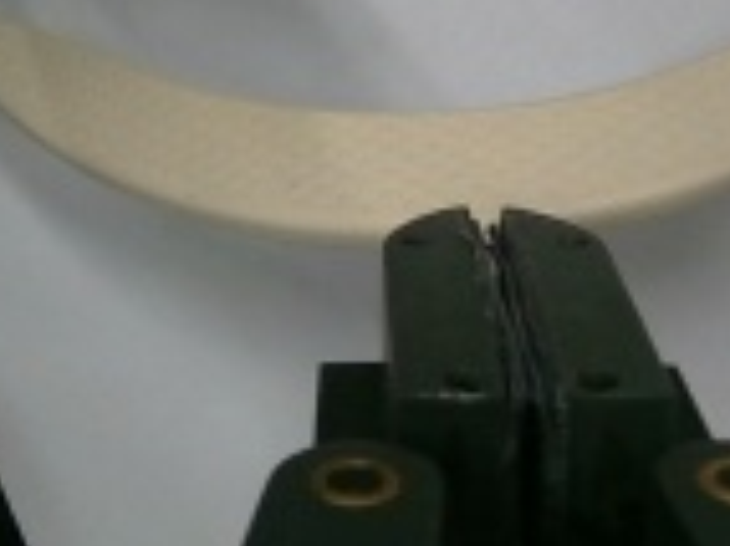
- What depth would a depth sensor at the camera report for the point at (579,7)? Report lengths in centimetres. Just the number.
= 15.5
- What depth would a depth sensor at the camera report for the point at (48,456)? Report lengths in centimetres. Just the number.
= 13.6
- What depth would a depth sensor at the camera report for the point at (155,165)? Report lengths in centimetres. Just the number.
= 11.4
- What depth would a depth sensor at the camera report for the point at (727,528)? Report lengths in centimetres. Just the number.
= 6.6
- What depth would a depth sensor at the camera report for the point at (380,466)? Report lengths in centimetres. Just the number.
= 7.2
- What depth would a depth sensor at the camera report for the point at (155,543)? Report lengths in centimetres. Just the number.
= 13.0
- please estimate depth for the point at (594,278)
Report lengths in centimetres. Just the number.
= 9.0
